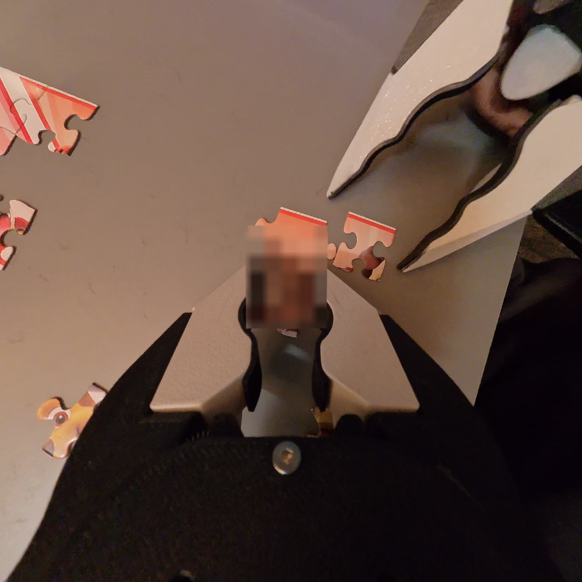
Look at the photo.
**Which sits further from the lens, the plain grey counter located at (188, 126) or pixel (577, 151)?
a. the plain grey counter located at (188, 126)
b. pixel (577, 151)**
a

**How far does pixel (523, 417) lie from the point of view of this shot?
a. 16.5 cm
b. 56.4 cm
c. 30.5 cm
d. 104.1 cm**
a

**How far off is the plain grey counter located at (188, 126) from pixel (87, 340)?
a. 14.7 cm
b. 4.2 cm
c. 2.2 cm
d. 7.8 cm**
a

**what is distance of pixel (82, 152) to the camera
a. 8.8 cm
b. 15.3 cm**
b

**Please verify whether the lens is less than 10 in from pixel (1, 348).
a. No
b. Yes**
b

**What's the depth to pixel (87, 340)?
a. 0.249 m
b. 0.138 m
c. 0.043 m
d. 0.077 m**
b

